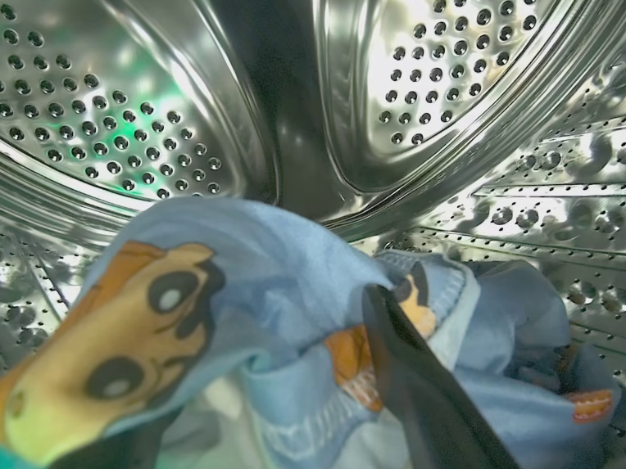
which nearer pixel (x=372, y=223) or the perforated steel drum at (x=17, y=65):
The perforated steel drum at (x=17, y=65)
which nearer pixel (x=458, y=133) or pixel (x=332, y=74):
Pixel (x=332, y=74)
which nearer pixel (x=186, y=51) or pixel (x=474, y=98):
Pixel (x=186, y=51)
